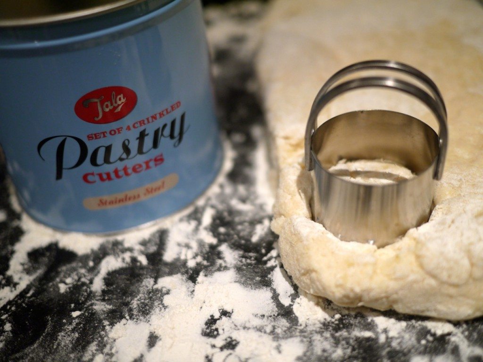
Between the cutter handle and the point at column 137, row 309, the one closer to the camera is the cutter handle.
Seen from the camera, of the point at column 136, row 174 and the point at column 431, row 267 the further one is the point at column 136, row 174.
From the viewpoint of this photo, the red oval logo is 304 millimetres away.
